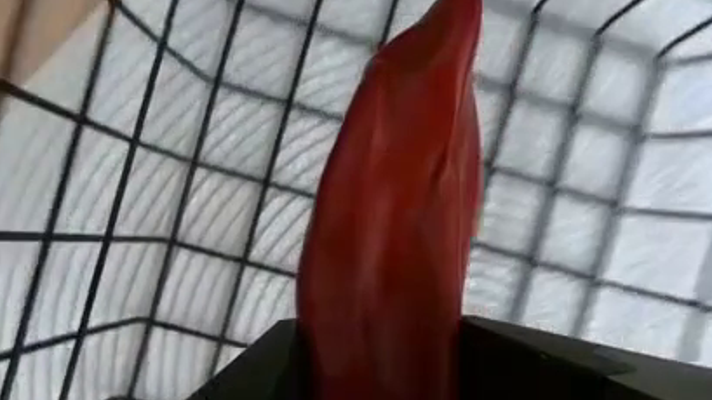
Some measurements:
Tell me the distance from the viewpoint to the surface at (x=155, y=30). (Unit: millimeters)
about 186 millimeters
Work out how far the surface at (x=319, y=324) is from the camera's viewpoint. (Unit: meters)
about 0.092 meters
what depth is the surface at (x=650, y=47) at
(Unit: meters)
about 0.211 meters
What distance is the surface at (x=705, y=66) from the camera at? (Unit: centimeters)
about 21.4 centimeters
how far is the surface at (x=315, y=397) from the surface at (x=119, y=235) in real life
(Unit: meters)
about 0.121 meters
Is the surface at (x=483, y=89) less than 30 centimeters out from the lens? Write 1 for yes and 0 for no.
1
